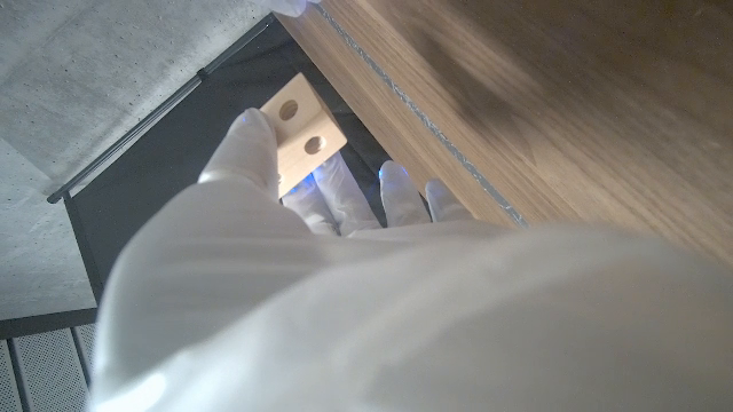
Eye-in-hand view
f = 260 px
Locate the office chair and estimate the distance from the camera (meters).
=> I'd need a view that shows the office chair, and this one doesn't.
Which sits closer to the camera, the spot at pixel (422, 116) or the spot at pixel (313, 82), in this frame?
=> The spot at pixel (422, 116) is closer.
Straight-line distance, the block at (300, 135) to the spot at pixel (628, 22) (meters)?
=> approx 0.132 metres
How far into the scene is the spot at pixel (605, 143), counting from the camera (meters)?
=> Somewhere near 0.128 metres.
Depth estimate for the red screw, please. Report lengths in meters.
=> No red screw in view, so I can't say.
